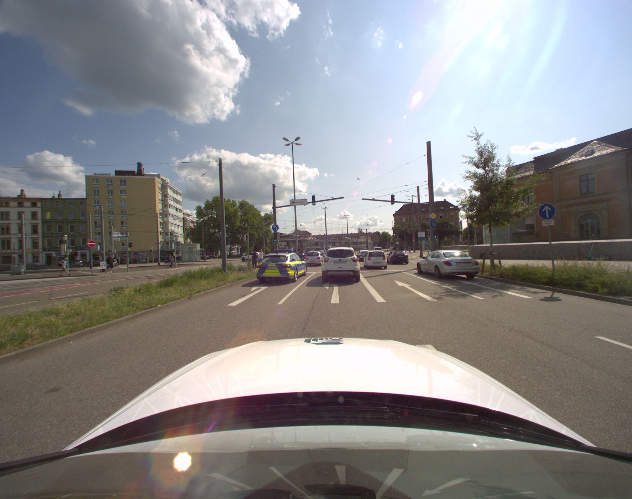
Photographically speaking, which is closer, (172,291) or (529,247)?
(172,291)

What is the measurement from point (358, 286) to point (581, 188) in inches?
1718

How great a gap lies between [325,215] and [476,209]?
5746 centimetres

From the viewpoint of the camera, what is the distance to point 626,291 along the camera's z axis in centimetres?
656

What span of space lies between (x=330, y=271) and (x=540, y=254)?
1967cm

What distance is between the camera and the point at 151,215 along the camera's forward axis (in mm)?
62939

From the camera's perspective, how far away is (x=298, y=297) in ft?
25.6

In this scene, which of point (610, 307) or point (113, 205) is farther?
point (113, 205)

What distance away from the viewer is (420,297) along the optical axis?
7383 millimetres

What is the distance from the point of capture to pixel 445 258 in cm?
1156

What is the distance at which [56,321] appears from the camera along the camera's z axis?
5.08 meters

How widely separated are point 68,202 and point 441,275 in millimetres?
84979

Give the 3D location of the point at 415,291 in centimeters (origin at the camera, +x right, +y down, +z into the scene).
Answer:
(341, 154, 851)

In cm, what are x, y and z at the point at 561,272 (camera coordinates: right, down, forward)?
(840, 85, 825)

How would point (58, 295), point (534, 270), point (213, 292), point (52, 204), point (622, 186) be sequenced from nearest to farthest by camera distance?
point (213, 292) → point (534, 270) → point (58, 295) → point (622, 186) → point (52, 204)

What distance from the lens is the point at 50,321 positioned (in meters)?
5.10

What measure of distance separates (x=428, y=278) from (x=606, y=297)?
6.12 metres

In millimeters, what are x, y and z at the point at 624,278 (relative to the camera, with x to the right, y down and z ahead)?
(8694, 854, 6766)

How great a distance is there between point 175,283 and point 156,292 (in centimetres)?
230

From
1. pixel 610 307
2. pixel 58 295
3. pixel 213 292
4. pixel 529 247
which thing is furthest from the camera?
pixel 529 247

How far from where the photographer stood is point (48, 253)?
191 feet

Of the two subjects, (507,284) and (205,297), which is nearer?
(205,297)

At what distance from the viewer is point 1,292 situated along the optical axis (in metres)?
12.1
